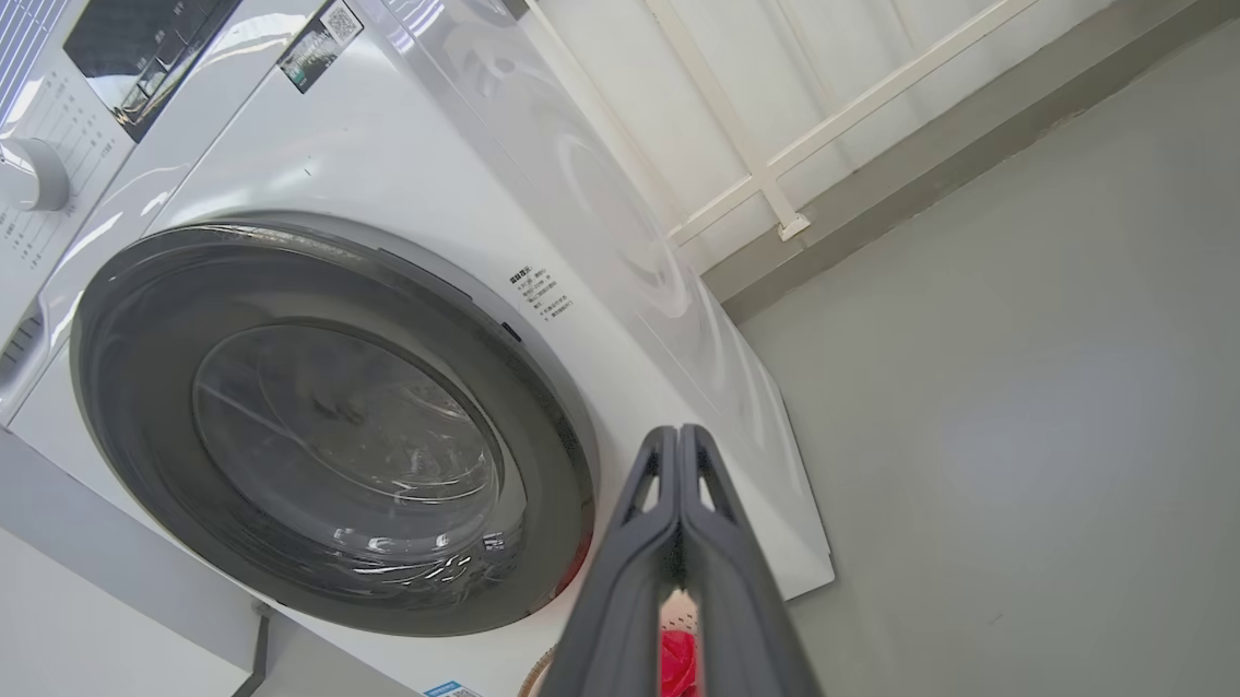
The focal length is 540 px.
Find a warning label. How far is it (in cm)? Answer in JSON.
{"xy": [533, 280], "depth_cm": 43.5}
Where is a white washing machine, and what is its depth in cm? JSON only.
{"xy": [343, 326], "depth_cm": 43.1}
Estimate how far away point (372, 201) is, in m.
0.406
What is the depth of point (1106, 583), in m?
0.479
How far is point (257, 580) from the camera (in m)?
0.596
